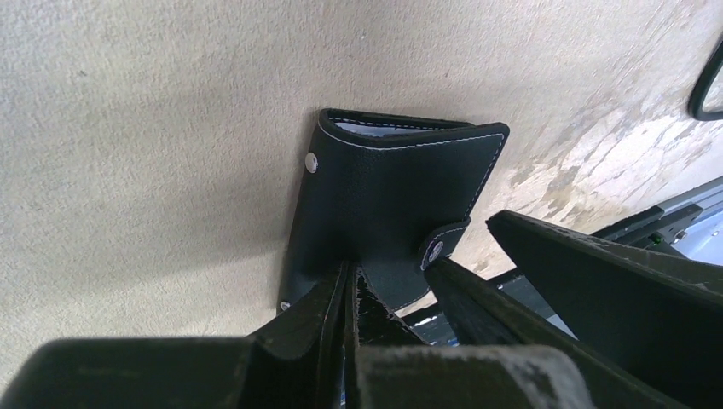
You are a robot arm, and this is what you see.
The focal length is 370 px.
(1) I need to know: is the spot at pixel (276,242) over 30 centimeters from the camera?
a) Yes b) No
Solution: b
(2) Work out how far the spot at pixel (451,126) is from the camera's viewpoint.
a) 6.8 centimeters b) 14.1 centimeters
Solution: b
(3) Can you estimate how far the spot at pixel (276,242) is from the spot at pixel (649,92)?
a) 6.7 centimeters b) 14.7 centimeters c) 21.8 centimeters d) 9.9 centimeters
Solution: c
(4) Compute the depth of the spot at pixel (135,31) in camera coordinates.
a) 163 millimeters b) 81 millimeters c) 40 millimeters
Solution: b
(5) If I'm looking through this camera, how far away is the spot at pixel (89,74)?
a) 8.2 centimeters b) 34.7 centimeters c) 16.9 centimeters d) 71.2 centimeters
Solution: a
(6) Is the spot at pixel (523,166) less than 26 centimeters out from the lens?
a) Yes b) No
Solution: a
